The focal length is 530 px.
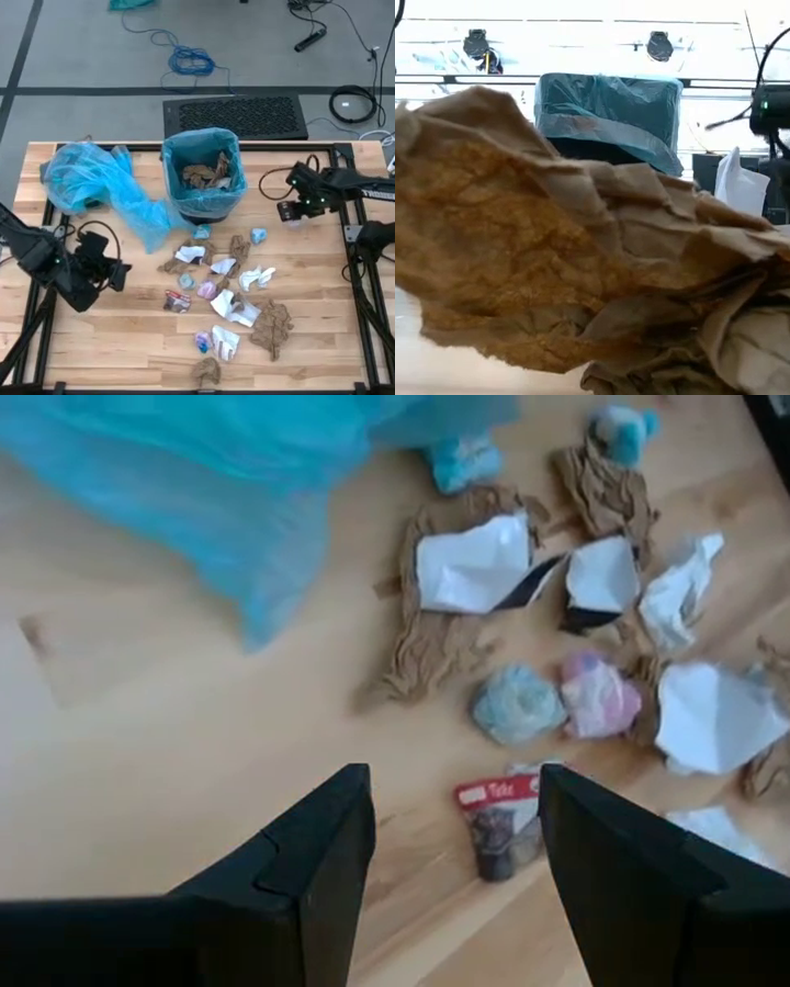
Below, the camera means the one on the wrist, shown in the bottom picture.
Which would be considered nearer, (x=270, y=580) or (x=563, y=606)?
(x=270, y=580)

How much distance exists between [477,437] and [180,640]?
20.2 centimetres

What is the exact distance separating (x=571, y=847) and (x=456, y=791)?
19.5 cm

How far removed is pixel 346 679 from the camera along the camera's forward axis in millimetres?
273

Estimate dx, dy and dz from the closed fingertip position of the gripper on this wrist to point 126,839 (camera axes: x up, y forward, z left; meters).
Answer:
(-0.039, 0.105, 0.121)

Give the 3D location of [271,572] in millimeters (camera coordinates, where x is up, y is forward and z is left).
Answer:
(54, 245, 56)

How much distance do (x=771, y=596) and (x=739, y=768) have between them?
18.8 cm

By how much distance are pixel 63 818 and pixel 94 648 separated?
6.9 cm

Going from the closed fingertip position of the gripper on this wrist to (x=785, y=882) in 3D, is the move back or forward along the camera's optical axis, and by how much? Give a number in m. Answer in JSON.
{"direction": "back", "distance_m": 0.049}

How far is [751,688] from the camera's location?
336 mm

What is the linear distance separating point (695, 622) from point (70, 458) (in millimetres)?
426

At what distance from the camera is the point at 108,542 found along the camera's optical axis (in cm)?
23.6

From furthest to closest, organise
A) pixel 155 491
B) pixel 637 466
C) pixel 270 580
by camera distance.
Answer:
pixel 637 466 → pixel 270 580 → pixel 155 491

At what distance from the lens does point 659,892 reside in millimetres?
62

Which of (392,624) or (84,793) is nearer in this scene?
(84,793)

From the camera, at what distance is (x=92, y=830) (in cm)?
21.0

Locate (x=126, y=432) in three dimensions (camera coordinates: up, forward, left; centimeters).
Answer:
(9.3, 19.3, 9.6)

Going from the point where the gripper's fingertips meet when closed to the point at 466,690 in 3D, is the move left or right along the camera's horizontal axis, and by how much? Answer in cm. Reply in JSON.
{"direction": "right", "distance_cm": 2.8}

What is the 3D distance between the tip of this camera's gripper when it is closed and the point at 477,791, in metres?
0.175

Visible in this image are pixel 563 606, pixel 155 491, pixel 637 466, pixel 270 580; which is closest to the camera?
pixel 155 491

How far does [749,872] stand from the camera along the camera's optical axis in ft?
0.200

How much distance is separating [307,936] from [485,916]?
242 mm

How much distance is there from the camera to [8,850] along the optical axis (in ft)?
0.647

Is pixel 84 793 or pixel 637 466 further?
pixel 637 466

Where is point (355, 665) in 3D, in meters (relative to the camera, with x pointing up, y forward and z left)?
(0.013, 0.277, 0.020)

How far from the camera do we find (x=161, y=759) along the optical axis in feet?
0.744

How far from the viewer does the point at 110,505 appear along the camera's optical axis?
8.14 inches
